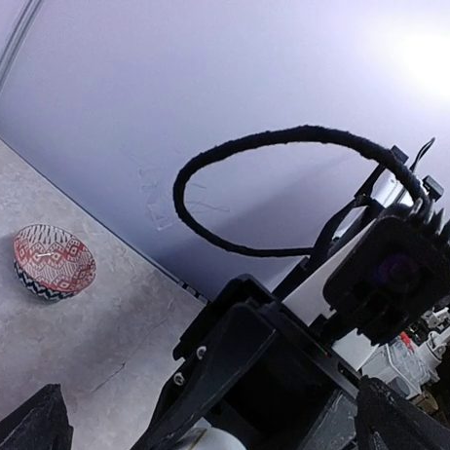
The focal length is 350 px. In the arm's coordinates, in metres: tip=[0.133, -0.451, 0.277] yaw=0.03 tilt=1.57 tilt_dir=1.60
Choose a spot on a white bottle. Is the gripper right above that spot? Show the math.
White bottle: pixel (209, 447)
Where the gripper would land: (198, 415)
Error right in the picture ≈ 0.004 m
Error up in the picture ≈ -0.010 m
Picture right, in the arm's axes = (cos(yaw), sin(yaw)) = (cos(0.03), sin(0.03)) = (1.000, 0.030)
Picture up, in the arm's axes = (-sin(yaw), cos(yaw)) = (-0.030, 1.000)
Move = error right · picture right + error up · picture up = 0.004 · (1.000, 0.030) + (-0.010) · (-0.030, 1.000) = (0.004, -0.010) m
New position = tip + move = (0.133, -0.451) + (0.004, -0.010) = (0.137, -0.461) m
Distance to move = √(0.004² + (-0.010)²) = 0.011 m
Lined up (within 0.02 m)? 0.011 < 0.02, so yes
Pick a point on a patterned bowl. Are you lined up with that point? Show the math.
Patterned bowl: pixel (54, 263)
Where the gripper would land: (198, 415)
Error right in the picture ≈ -0.096 m
Error up in the picture ≈ 0.330 m
Picture right, in the arm's axes = (cos(yaw), sin(yaw)) = (cos(0.03), sin(0.03)) = (1.000, 0.030)
Picture up, in the arm's axes = (-sin(yaw), cos(yaw)) = (-0.030, 1.000)
Move = error right · picture right + error up · picture up = -0.096 · (1.000, 0.030) + 0.330 · (-0.030, 1.000) = (-0.106, 0.327) m
New position = tip + move = (0.133, -0.451) + (-0.106, 0.327) = (0.027, -0.124) m
Distance to move = √((-0.106)² + 0.327²) = 0.344 m
Lined up (within 0.02 m)? 0.344 ≥ 0.02, so no
